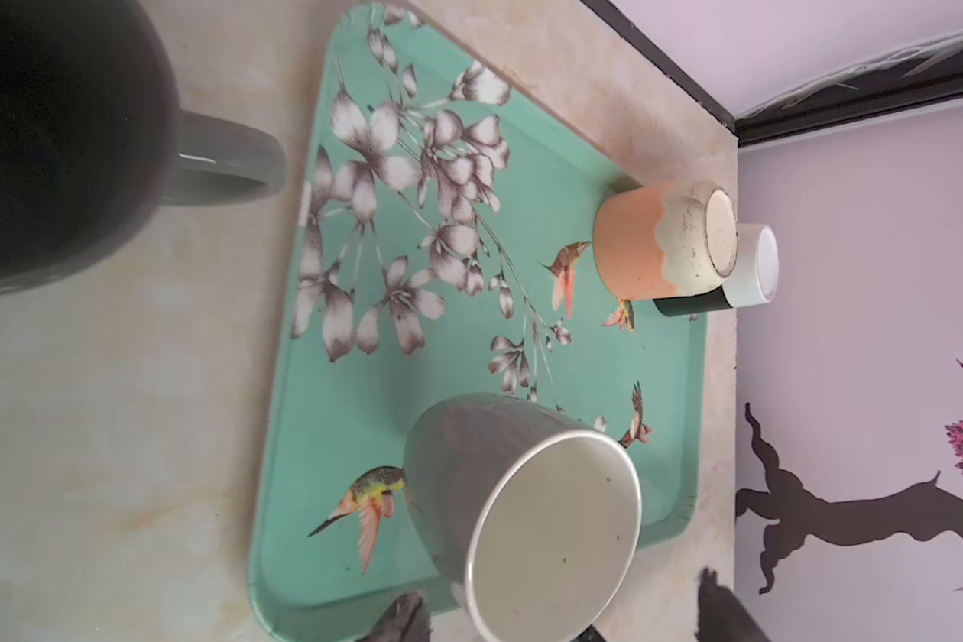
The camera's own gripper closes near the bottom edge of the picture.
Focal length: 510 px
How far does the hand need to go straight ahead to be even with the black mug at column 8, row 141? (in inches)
4.7 in
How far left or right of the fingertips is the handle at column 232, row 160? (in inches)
3.5 in left
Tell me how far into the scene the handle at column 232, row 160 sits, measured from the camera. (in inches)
5.5 in
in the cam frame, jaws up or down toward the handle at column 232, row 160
up
